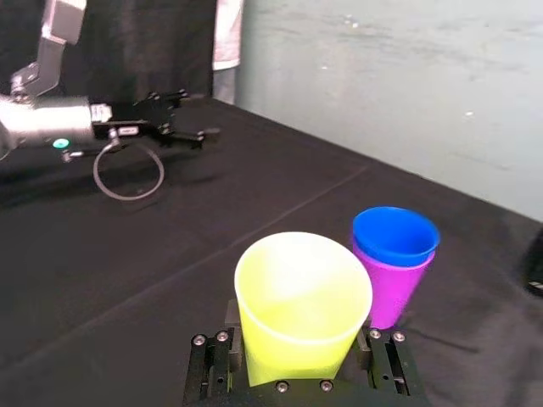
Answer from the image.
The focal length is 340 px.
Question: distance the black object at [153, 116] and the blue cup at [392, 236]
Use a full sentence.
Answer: The direct distance between the black object at [153, 116] and the blue cup at [392, 236] works out to 31.5 cm.

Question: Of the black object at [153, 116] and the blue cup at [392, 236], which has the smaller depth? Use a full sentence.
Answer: In the comparison between the black object at [153, 116] and the blue cup at [392, 236], the closer to the camera is the blue cup.

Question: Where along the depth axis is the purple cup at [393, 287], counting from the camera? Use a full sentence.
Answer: Measured from the camera, the purple cup at [393, 287] is 25.1 cm away.

